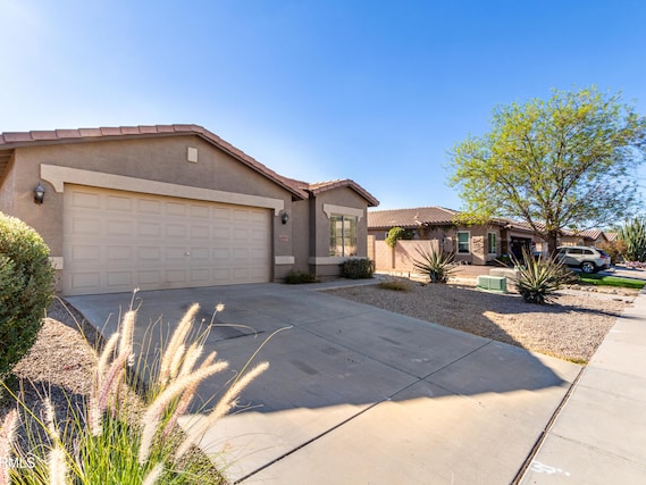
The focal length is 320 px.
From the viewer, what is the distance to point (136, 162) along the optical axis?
8.55 metres

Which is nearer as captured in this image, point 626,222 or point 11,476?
point 11,476

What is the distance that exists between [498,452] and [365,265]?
11150 mm

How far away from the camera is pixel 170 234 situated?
923 cm

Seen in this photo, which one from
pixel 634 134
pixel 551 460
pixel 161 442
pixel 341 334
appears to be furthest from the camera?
pixel 634 134

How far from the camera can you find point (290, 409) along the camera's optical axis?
10.7 feet

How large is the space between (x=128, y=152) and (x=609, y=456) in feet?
34.2

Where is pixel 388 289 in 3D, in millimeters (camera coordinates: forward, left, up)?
(11306, -2328, -1642)

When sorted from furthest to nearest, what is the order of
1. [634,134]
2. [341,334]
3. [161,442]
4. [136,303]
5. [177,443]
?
[634,134] > [136,303] > [341,334] > [177,443] > [161,442]

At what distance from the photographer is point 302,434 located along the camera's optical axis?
9.45ft

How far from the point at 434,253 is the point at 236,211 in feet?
29.6

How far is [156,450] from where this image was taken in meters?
1.55

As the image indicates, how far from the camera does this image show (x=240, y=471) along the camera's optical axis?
2.37 metres

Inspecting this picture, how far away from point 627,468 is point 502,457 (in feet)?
3.28

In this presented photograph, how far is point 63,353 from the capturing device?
406cm

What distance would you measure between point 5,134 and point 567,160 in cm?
2134

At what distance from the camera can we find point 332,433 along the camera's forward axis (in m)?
2.92

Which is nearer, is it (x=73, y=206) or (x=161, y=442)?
(x=161, y=442)

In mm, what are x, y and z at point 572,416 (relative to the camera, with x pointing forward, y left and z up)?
(3531, -2725, -1895)

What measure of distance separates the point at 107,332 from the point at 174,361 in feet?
14.4

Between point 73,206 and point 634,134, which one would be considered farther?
point 634,134

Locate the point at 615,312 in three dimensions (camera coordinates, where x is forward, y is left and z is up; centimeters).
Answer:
(951, -859, -206)

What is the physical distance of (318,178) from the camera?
15.4 metres
